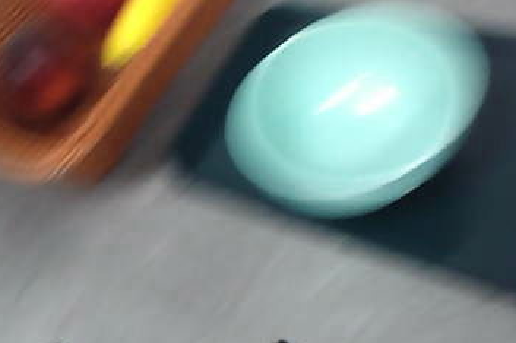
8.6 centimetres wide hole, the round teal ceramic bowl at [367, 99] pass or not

No

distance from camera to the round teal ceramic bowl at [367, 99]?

The camera sees the round teal ceramic bowl at [367, 99] at a depth of 40.5 centimetres.

